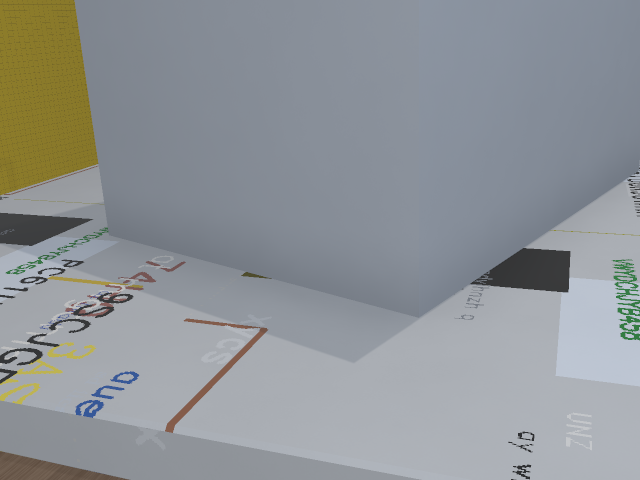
point <88, 131> vs point <484, 251> nearer camera: point <484, 251>
point <375, 5> depth (cm): 30.3
estimated depth of point <506, 180> (cm): 38.9
point <530, 295> z distance from camera (cm): 35.4
point <343, 123> camera distance (cm): 33.2
